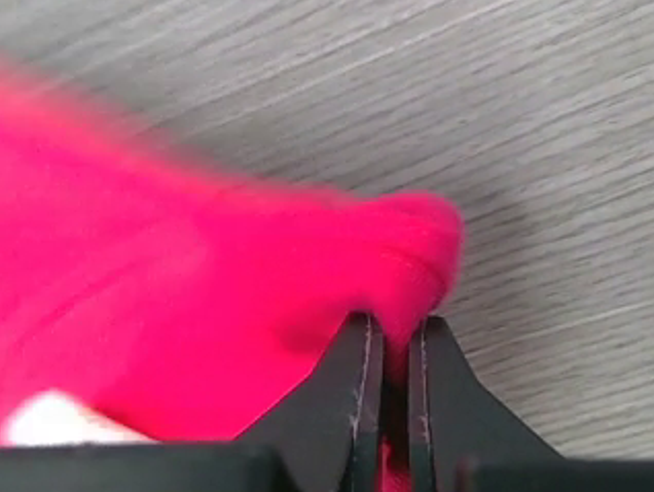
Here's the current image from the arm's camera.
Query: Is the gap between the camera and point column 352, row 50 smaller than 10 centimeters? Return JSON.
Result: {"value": false}
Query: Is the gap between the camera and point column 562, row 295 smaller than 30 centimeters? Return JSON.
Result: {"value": true}
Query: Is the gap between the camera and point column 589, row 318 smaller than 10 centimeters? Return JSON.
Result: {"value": false}
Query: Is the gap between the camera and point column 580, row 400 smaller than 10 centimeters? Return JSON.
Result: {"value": false}
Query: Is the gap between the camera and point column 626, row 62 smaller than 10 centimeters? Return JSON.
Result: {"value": false}
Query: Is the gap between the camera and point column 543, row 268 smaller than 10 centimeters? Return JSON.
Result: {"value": false}
